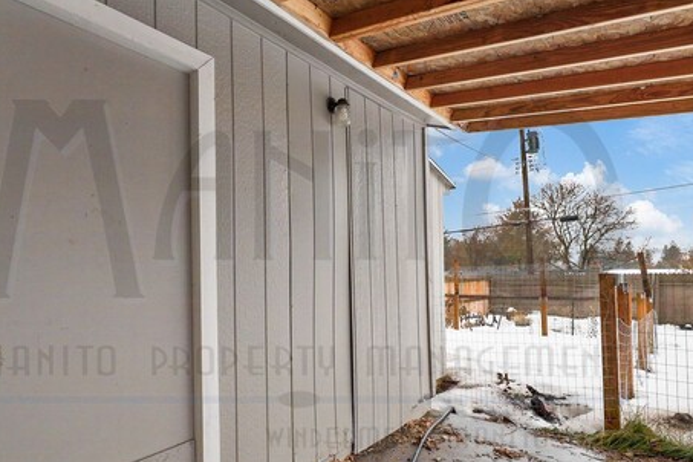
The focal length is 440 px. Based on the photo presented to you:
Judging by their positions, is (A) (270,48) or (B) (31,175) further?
(A) (270,48)

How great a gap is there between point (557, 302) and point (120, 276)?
9050mm

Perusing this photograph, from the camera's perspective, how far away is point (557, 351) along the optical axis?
5836 mm

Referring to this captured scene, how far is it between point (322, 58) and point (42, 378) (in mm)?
2320

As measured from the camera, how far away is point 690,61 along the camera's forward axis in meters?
2.99

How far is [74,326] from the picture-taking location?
1480mm

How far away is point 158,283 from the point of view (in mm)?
1780

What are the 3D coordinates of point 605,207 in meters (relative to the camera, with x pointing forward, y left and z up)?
(10.60, -5.67, 0.46)

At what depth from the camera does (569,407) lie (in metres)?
3.91

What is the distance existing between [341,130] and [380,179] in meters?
0.56

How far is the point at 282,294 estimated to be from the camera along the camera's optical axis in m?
2.40

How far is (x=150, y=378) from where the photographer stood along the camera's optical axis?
1.71 meters

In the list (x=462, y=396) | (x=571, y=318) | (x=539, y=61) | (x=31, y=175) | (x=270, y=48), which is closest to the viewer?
(x=31, y=175)

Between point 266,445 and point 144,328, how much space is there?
97 centimetres

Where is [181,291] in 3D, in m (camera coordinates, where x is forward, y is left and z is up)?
(1.87, 0.74, -0.27)

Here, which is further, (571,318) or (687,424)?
(571,318)

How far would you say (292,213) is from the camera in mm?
2538

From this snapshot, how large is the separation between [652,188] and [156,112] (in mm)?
12510

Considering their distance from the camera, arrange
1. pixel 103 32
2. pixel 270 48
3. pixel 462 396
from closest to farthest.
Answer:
pixel 103 32, pixel 270 48, pixel 462 396

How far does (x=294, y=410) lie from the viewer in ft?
7.87

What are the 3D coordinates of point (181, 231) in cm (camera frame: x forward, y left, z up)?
(189, 74, -1)

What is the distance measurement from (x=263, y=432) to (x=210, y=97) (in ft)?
5.57

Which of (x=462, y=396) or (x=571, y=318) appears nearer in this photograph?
(x=462, y=396)
